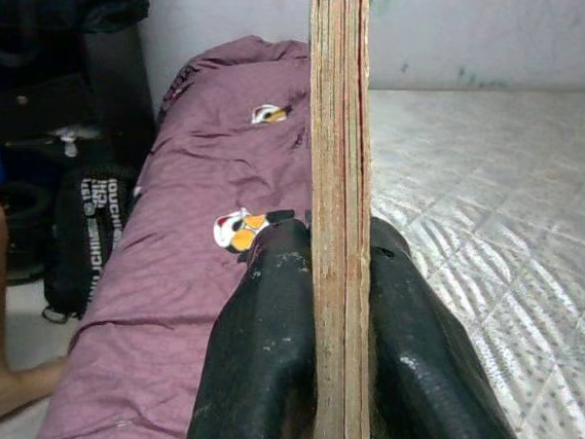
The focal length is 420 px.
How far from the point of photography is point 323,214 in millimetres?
69

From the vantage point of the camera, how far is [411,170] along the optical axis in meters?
0.879

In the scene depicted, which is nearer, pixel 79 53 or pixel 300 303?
pixel 300 303

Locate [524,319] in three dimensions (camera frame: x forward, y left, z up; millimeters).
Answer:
(560, -314, -135)

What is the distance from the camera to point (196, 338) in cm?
51.1

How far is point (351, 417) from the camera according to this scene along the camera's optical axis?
0.209 feet

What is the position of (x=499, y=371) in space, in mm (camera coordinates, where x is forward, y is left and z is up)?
(497, -247, -182)

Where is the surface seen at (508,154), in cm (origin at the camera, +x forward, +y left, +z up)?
(94.2, -49.2, 14.8)

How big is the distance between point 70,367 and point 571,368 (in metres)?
0.603

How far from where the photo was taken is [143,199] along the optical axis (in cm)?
77.1

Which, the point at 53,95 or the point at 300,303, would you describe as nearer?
the point at 300,303

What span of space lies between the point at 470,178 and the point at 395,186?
167 mm

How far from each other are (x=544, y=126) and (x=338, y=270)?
4.025 ft

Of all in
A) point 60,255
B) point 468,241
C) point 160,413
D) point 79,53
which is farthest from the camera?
point 60,255

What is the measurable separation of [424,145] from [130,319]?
2.432 ft

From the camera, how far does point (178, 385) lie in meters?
0.457

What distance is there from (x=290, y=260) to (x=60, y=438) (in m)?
0.476

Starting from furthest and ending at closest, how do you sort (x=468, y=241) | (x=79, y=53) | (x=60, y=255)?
1. (x=60, y=255)
2. (x=79, y=53)
3. (x=468, y=241)

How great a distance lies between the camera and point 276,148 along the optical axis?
2.865 feet

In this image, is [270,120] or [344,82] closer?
[344,82]

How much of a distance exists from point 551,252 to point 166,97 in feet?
3.364

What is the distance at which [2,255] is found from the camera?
68.2 cm

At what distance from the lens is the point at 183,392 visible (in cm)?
44.9
